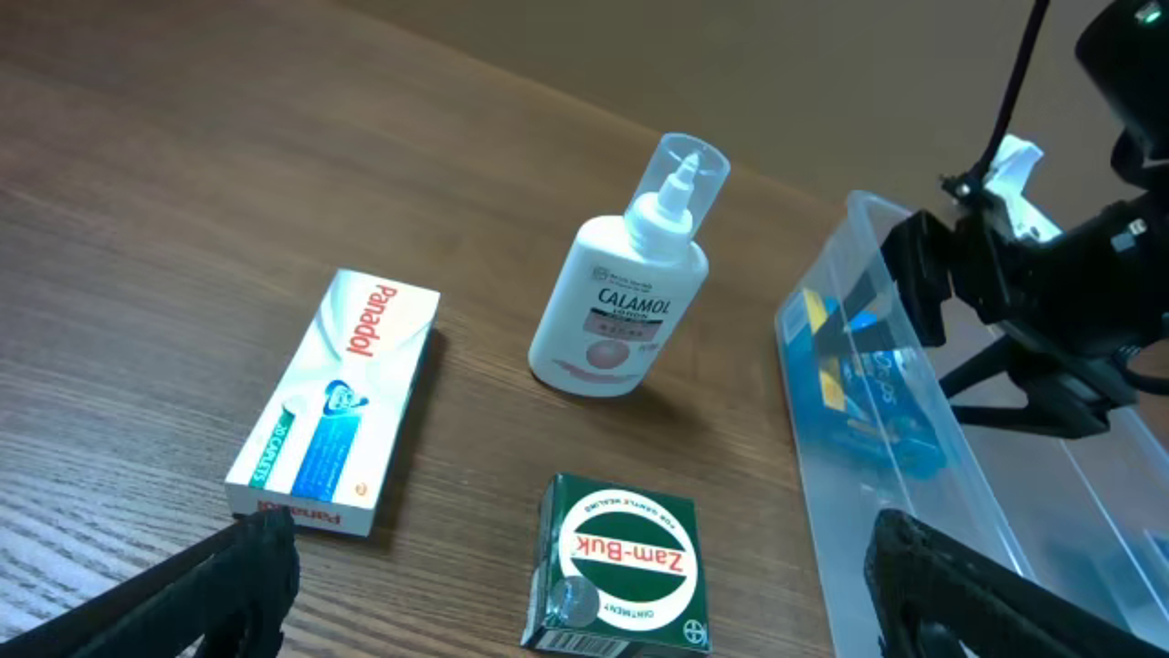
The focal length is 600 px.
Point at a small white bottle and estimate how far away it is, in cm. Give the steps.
Location: (631, 280)
Opposite edges: (578, 235), (690, 300)
Size in pixels = √((690 - 578)² + (300 - 235)²) = 129 px
Actual size ≈ 6.0 cm
Distance = focal length × actual size / size in pixels = 600 × 6.0 / 129 = 27.9 cm
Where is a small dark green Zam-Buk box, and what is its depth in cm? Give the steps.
Location: (618, 583)
Opposite edges: (536, 559), (704, 583)
Size in pixels = √((704 - 536)² + (583 - 559)²) = 170 px
Actual size ≈ 6.5 cm
Distance = focal length × actual size / size in pixels = 600 × 6.5 / 170 = 22.9 cm
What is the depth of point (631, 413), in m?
0.315
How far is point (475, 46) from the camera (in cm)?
57.1
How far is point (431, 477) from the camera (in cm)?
25.3
